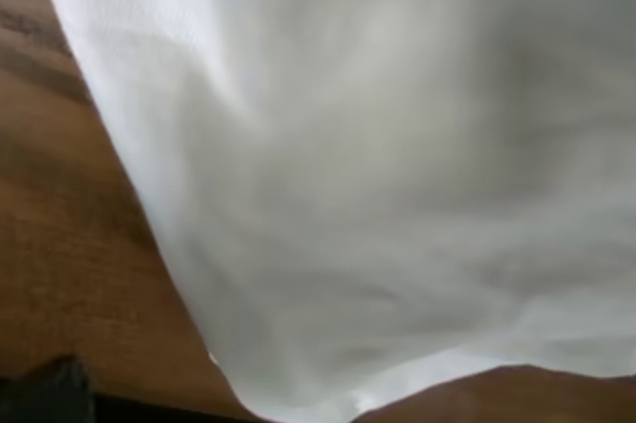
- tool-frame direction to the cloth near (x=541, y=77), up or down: Up.
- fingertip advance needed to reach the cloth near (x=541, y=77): 2.6 cm.
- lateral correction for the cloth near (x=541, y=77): Right.
